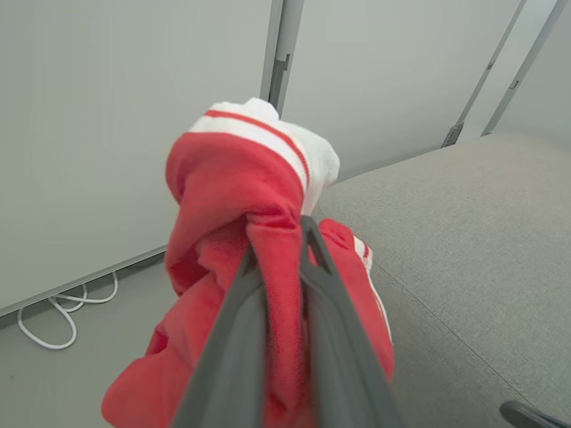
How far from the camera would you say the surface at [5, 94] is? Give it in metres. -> 0.408 m or so.
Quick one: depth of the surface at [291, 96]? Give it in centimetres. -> Looks like 73.2 cm.
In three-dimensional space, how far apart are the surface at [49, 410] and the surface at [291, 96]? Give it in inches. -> Roughly 30.0 in in a straight line.
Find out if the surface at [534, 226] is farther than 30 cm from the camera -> yes
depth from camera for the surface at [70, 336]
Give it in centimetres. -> Approximately 64.5 cm.
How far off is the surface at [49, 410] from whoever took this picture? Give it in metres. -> Approximately 0.545 m.
